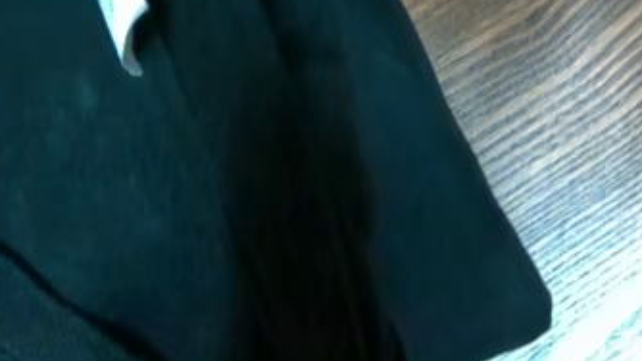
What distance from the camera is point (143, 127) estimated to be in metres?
0.19

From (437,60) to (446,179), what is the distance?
3.6 centimetres

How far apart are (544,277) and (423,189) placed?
0.166 feet

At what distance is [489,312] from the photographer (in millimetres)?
198

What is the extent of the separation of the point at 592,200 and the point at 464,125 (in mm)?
48

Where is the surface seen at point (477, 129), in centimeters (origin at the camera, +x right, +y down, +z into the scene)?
(4.9, -1.6, 19.2)

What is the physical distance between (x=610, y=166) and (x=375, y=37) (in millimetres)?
84

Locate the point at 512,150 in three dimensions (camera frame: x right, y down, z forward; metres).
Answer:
(0.060, -0.009, 0.192)

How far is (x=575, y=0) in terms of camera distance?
183mm

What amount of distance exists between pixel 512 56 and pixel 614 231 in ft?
0.21

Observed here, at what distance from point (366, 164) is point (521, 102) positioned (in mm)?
52

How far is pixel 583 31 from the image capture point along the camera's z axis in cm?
18.4

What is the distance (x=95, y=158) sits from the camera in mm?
192

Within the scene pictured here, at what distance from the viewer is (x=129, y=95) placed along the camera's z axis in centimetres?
18.8

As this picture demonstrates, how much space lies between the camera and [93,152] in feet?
0.63

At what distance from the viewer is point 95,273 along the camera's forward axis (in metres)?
0.20

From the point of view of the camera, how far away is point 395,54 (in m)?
0.18

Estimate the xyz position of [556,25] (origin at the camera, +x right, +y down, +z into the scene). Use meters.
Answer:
(0.071, -0.046, 0.185)
